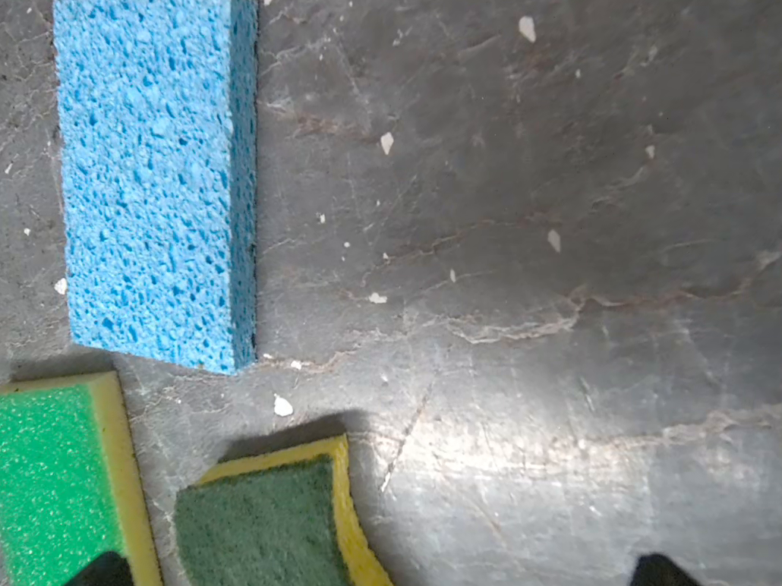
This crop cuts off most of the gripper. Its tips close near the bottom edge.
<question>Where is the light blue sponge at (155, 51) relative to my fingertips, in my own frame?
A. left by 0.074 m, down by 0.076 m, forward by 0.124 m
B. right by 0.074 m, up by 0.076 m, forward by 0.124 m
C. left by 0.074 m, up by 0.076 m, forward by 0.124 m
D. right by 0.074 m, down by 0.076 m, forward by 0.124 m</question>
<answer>C.</answer>
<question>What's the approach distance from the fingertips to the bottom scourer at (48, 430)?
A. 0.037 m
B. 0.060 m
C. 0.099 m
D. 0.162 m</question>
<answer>C.</answer>
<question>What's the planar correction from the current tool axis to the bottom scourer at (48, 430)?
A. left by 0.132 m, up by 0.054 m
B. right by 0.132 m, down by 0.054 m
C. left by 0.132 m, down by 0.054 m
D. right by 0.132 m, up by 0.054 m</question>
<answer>C.</answer>
